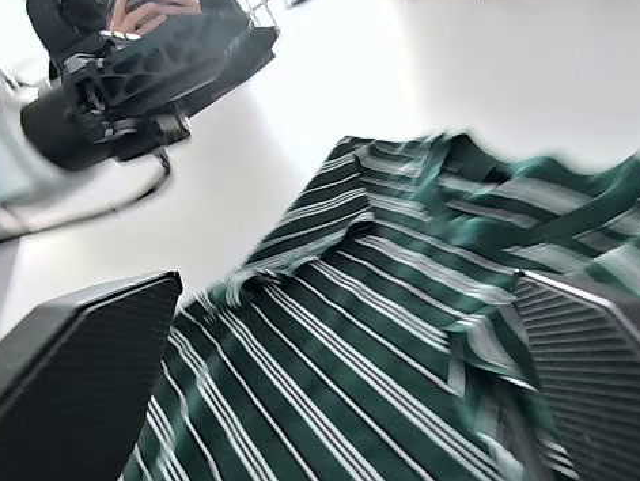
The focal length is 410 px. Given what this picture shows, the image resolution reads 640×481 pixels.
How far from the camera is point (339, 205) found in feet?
1.124

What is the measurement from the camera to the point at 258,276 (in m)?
0.325

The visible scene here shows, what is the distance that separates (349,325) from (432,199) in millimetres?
114

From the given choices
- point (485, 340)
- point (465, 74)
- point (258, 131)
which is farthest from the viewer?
point (258, 131)

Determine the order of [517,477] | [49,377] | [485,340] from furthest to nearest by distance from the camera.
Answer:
[485,340]
[517,477]
[49,377]

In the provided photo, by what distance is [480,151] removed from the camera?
0.309m

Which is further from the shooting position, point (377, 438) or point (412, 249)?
point (412, 249)

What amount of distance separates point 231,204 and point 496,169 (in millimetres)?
286

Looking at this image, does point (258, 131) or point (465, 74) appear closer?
point (465, 74)

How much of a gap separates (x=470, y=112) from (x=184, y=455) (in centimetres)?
36.4

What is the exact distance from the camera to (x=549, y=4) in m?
0.472

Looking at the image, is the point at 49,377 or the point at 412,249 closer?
the point at 49,377

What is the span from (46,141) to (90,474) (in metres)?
0.234

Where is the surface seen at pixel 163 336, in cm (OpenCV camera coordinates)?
(-3.5, 2.1, 9.4)

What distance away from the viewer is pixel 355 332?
25.3 centimetres

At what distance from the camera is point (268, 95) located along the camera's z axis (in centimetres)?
70.2

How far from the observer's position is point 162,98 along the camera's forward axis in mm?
222

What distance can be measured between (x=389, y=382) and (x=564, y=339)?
6.09 inches

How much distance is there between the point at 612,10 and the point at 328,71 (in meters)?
0.378

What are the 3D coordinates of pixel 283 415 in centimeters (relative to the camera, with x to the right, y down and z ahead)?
(-2.0, 9.8, 23.1)

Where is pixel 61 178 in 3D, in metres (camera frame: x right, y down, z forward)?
(-0.155, -0.037, 0.265)

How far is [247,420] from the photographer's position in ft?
0.783

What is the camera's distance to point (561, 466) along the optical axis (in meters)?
0.155
